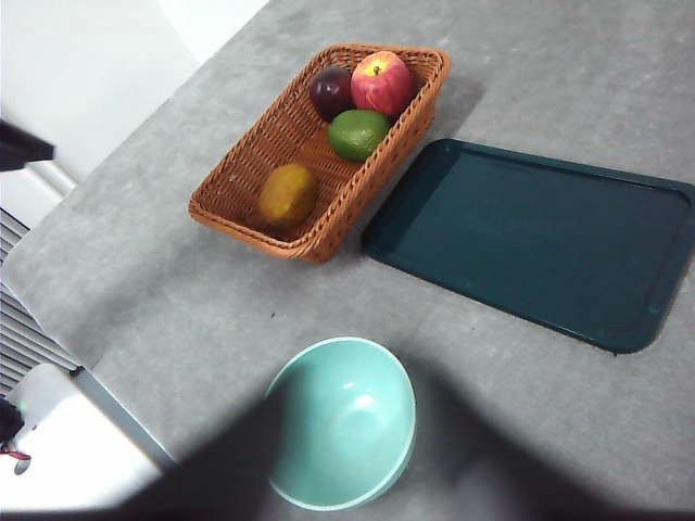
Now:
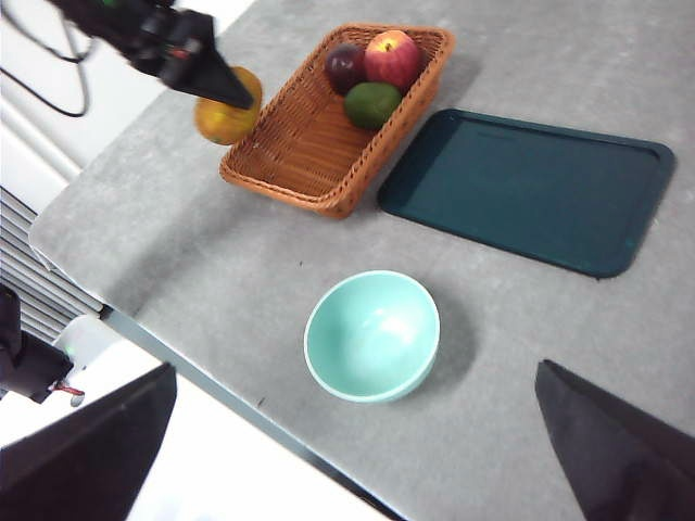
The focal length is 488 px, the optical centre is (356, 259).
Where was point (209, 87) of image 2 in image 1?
moved
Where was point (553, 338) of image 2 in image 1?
[558, 428]
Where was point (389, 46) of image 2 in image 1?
[377, 69]
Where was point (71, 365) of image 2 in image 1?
[21, 423]
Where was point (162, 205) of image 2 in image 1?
[135, 241]
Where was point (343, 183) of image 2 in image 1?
[317, 227]
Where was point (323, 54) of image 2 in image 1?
[309, 78]
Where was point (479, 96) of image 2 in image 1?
[480, 123]
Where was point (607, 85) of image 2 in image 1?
[628, 112]
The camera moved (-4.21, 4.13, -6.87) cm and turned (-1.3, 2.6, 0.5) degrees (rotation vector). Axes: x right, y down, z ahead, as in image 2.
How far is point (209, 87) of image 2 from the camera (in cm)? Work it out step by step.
Match in image 1: it moved, so can't triangulate
Depth by eye ≈ 47.6 cm
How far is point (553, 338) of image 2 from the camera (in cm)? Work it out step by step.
Match in image 1: (558, 428)
Lens distortion: small
Corrected for the turn = (558, 428) rotated by (1.3, -2.6, -0.5) degrees = (533, 411)
Disparity in y = 411 - 338 = 73 px
Pixels from centre = 411 - 259 = 152 px
Depth = (focal length * move down - pixels from centre * move ahead) / disparity = (488 * 4.13 - 152 * (-6.87)) / 73 = (2015.44 - (-1044.24)) / 73 = 3059.68 / 73 = 41.9 cm
